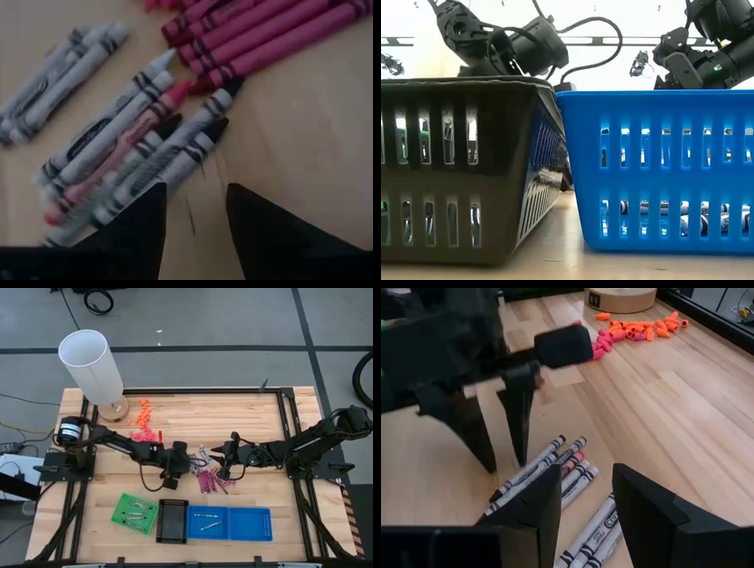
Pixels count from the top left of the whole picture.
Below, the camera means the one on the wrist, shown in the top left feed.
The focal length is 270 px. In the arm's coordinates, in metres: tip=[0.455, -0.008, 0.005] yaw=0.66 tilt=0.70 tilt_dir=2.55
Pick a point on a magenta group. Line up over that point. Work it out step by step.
Magenta group: at (260, 33)
Where the gripper would land: (200, 197)
Gap right in the picture ≈ 0.030 m
Gap up in the picture ≈ 0.069 m
Picture right, in the arm's axes = (cos(yaw), sin(yaw)) = (cos(0.66), sin(0.66)) = (0.790, 0.613)
Picture up, in the arm's axes = (-sin(yaw), cos(yaw)) = (-0.613, 0.790)
Move = gap right × picture right + gap up × picture up = 0.030 × (0.790, 0.613) + 0.069 × (-0.613, 0.790) = (-0.019, 0.073) m
New position = tip + move = (0.455, -0.008) + (-0.019, 0.073) = (0.436, 0.065) m
Length of the move = √((-0.019)² + 0.073²) = 0.075 m
Lined up to begin with (within 0.02 m)? 0.075 ≥ 0.02, so no
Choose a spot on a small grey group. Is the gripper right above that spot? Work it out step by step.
Small grey group: at (49, 84)
Where the gripper would land: (200, 197)
Gap right in the picture ≈ -0.075 m
Gap up in the picture ≈ 0.060 m
Picture right, in the arm's axes = (cos(yaw), sin(yaw)) = (cos(0.66), sin(0.66)) = (0.790, 0.613)
Picture up, in the arm's axes = (-sin(yaw), cos(yaw)) = (-0.613, 0.790)
Move = gap right × picture right + gap up × picture up = -0.075 × (0.790, 0.613) + 0.060 × (-0.613, 0.790) = (-0.096, 0.001) m
New position = tip + move = (0.455, -0.008) + (-0.096, 0.001) = (0.359, -0.007) m
Length of the move = √((-0.096)² + 0.001²) = 0.096 m
Lined up (within 0.02 m)? 0.096 ≥ 0.02, so no
